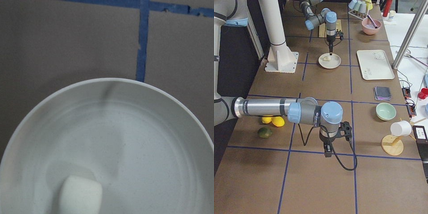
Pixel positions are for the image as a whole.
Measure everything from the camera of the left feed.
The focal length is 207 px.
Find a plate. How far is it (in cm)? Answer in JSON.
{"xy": [151, 133], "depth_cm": 22.0}
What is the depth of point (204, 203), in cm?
21.0
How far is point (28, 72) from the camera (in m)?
0.222
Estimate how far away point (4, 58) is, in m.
0.220
